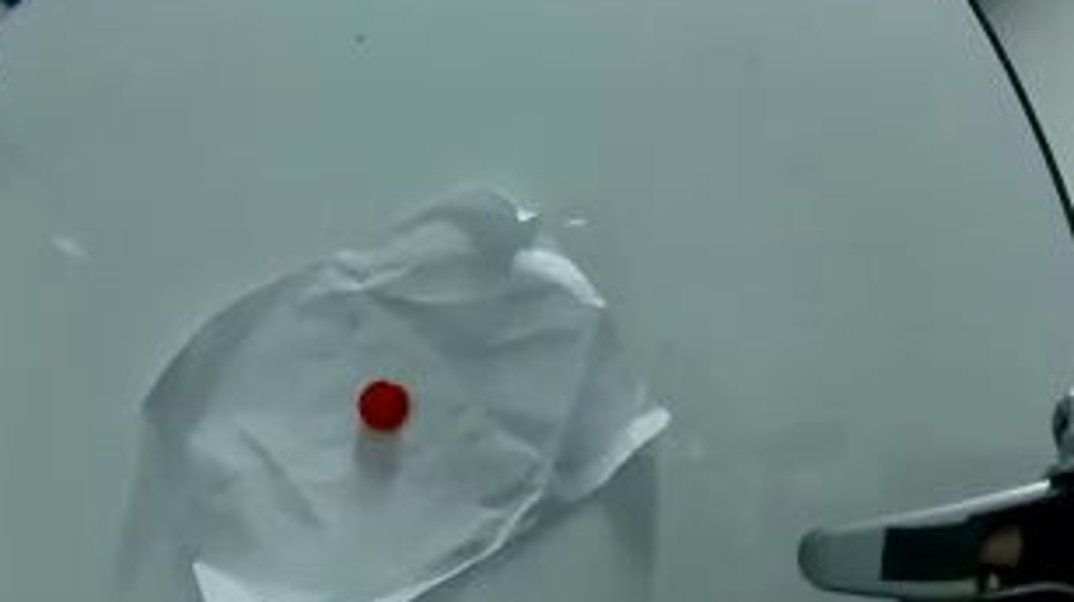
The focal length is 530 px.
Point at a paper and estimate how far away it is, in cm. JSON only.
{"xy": [320, 519], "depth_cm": 29.5}
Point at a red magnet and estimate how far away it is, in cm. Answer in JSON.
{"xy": [383, 400], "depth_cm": 31.0}
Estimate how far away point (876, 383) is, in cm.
34.3
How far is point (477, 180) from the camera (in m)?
0.35
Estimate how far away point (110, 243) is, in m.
0.33
